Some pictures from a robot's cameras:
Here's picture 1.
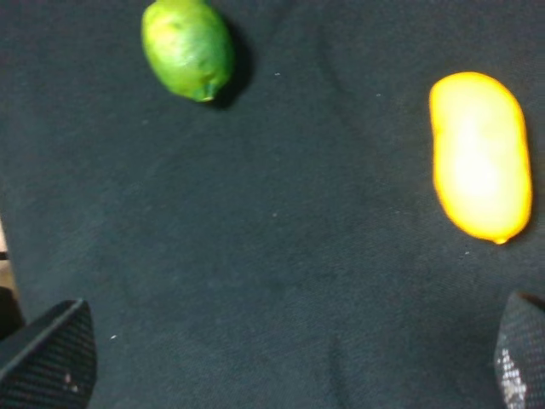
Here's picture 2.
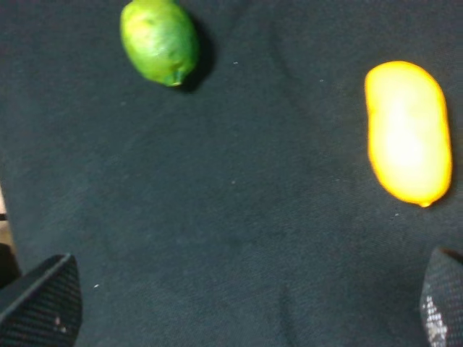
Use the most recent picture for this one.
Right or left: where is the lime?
left
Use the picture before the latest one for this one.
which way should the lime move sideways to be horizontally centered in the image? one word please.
right
